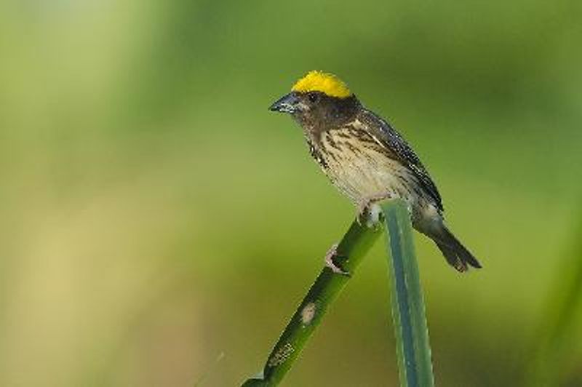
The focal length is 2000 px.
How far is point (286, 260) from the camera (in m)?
1.255
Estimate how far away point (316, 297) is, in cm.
59.7
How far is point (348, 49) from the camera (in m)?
1.272
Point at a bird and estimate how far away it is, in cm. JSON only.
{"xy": [368, 161], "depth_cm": 98.1}
